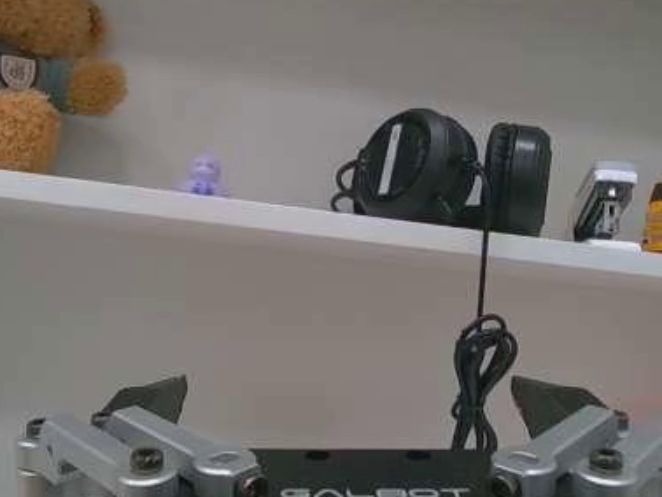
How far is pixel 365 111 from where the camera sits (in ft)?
2.42

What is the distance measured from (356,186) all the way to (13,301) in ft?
1.17

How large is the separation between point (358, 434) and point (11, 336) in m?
0.36

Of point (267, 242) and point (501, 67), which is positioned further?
point (501, 67)

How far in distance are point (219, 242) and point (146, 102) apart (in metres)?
0.16

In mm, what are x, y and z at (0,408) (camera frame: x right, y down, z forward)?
(-318, 155, 656)

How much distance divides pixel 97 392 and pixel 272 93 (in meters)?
0.35

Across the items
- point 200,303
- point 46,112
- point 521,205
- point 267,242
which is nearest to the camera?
point 46,112

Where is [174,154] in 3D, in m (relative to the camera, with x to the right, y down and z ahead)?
(-0.160, -0.096, 0.697)

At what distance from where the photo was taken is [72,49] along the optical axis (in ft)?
2.06

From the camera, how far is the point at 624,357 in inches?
30.61

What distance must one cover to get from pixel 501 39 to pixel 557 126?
118 millimetres

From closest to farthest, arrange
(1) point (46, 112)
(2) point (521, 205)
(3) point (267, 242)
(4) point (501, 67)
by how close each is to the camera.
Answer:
(1) point (46, 112) < (2) point (521, 205) < (3) point (267, 242) < (4) point (501, 67)

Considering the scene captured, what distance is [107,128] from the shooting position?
68.5 cm

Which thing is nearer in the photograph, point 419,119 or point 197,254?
point 419,119

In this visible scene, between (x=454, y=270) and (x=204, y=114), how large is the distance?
31.1 cm

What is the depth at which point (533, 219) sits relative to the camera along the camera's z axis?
54.1cm

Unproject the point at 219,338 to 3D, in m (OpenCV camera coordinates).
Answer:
(-0.113, 0.092, 0.696)

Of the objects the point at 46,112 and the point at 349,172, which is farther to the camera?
the point at 349,172

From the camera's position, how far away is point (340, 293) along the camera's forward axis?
72.1cm

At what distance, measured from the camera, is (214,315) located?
0.70m

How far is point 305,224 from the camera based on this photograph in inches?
18.66

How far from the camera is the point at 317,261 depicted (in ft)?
2.35
